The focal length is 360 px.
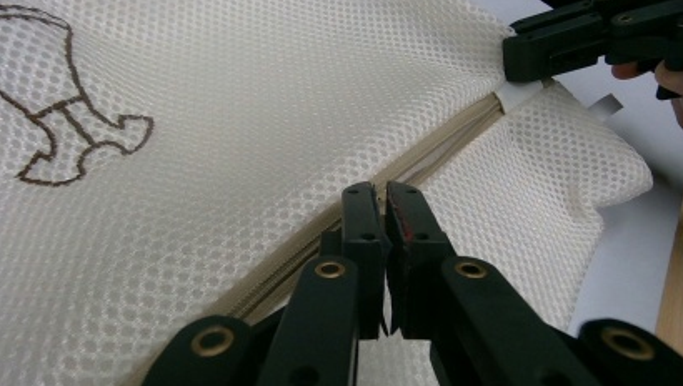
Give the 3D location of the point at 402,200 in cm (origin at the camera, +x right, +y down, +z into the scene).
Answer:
(1.6, 0.2, 9.4)

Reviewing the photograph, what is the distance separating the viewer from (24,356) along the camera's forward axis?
0.078 metres

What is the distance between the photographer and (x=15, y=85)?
0.134 meters

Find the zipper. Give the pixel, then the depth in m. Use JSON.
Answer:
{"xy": [423, 160], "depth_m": 0.158}

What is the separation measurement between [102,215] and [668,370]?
0.148 meters

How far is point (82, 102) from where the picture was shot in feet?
0.459

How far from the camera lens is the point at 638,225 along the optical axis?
0.211m

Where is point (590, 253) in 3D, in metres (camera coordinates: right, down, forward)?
(0.116, 0.028, 0.166)

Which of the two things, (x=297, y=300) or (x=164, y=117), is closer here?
(x=297, y=300)

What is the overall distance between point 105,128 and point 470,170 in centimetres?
15.3

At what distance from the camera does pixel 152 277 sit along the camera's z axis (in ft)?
0.290

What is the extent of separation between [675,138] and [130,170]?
14.29 inches

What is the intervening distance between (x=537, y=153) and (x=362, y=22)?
0.392ft

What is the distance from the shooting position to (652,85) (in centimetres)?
30.5

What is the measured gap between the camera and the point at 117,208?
0.125 m

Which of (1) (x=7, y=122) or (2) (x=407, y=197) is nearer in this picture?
(2) (x=407, y=197)

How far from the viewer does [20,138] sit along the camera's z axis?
0.418 feet

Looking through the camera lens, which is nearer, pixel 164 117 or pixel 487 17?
pixel 164 117
